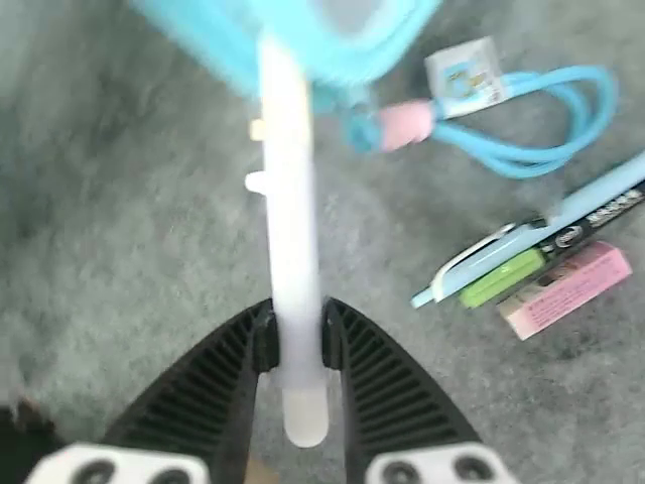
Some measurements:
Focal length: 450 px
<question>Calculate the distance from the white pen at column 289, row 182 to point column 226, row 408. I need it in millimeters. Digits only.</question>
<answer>60</answer>
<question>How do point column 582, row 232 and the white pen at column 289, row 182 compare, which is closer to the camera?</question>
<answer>white pen at column 289, row 182</answer>
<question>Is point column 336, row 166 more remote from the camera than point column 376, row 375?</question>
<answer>Yes</answer>
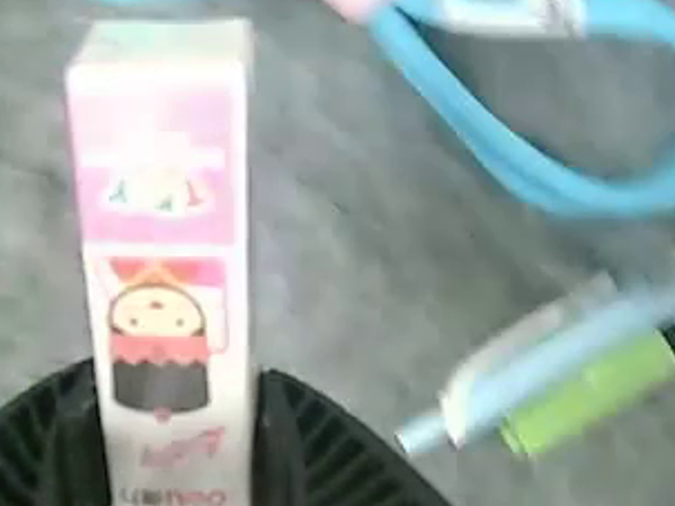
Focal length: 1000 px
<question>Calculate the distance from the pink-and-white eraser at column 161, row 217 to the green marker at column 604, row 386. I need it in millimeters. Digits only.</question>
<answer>153</answer>
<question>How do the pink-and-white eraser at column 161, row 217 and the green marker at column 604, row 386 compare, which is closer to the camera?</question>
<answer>pink-and-white eraser</answer>
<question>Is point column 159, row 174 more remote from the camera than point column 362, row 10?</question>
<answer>No</answer>
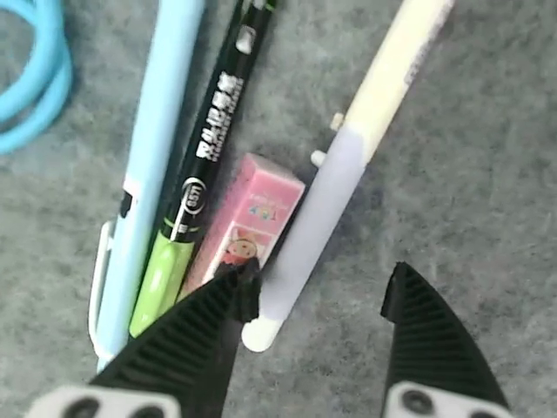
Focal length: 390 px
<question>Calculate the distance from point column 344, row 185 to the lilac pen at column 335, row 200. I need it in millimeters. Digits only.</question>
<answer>5</answer>
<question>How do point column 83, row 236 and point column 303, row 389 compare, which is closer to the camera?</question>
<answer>point column 83, row 236</answer>
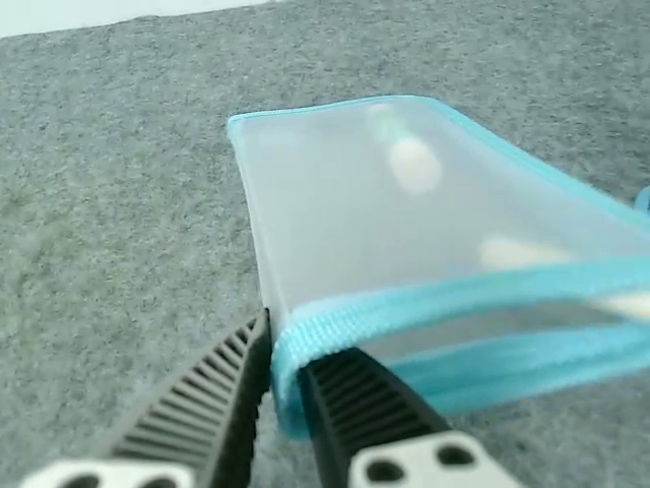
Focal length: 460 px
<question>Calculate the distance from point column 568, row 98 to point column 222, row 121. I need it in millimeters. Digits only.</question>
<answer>223</answer>
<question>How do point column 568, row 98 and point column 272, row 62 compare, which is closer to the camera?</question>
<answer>point column 568, row 98</answer>
